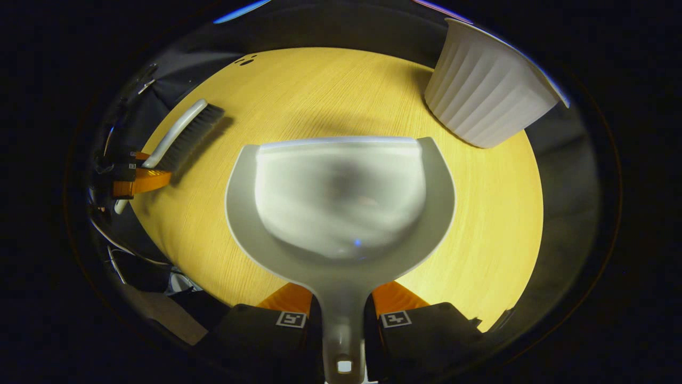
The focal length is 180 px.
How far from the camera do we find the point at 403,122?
0.237 metres

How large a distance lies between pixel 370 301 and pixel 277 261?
8.6cm

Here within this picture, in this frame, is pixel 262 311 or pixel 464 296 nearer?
pixel 262 311

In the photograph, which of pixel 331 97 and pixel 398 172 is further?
pixel 331 97

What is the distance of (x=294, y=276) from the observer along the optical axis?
0.383 feet

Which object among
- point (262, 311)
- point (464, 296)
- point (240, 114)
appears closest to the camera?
point (262, 311)

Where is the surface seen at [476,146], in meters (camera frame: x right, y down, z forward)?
(0.248, -0.103, 0.230)

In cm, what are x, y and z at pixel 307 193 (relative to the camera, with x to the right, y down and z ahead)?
(-3.5, -0.3, 17.2)

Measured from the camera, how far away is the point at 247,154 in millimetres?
167

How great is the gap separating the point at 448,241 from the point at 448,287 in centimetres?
7.7

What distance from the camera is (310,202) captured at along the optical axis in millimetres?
171

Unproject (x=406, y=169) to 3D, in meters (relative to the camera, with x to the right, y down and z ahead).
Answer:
(0.070, -0.033, 0.172)

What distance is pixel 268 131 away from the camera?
8.86 inches

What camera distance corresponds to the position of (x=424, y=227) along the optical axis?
0.478 feet

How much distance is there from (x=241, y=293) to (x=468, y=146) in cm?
43.6

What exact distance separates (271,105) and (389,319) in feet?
1.119

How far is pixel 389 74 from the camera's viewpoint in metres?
0.286

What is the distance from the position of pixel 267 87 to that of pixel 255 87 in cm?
3.8

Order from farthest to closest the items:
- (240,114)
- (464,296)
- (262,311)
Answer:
(240,114) > (464,296) > (262,311)

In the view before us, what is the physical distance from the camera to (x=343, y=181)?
0.570ft

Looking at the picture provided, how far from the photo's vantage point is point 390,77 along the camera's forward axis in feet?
0.921

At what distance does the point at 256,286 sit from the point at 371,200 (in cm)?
18.1

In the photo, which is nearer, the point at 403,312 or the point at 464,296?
the point at 403,312
